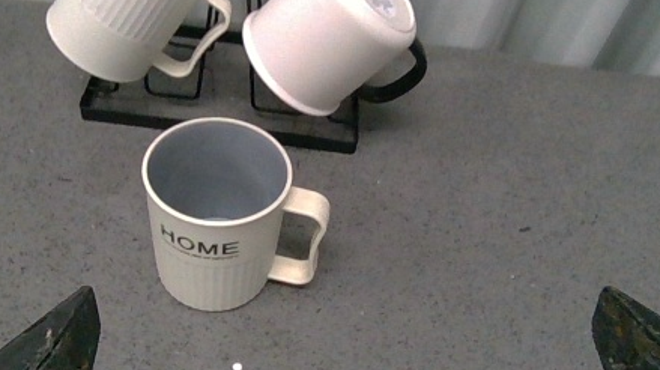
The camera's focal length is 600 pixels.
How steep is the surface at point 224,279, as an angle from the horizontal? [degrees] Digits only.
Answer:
87
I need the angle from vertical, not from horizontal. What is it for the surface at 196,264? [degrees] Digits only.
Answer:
2
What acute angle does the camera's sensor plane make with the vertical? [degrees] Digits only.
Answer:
46
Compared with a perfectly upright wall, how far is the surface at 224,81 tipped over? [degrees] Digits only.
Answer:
89
